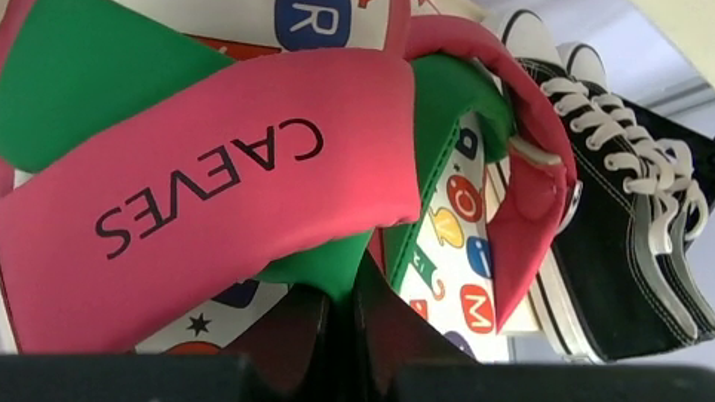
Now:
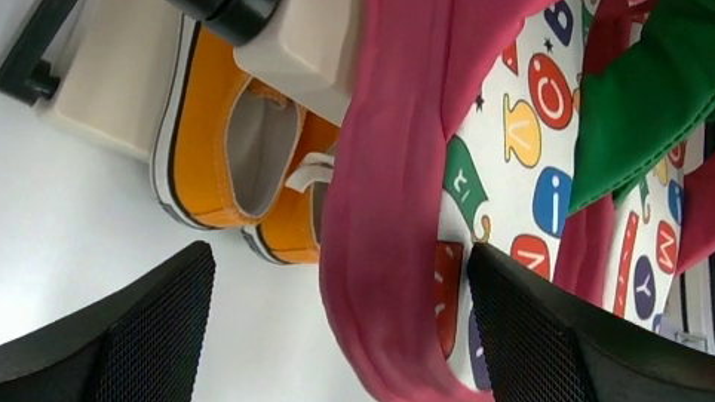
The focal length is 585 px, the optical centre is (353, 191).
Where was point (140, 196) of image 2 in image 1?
out of view
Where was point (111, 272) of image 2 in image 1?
out of view
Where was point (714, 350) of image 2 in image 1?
[599, 362]
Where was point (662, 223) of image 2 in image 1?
[465, 287]
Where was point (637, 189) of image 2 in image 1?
[412, 274]
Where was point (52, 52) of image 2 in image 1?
out of view
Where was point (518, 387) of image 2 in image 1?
on the gripper
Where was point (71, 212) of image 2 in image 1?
out of view
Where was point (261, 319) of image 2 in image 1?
out of view
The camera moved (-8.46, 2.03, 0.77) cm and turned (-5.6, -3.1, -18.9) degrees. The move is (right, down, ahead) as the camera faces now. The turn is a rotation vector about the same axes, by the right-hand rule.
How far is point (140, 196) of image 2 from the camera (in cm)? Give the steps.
Match in image 1: out of view, so can't triangulate
Depth: about 36.7 cm
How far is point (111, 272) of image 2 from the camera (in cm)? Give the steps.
Match in image 1: out of view, so can't triangulate
Depth: about 35.6 cm
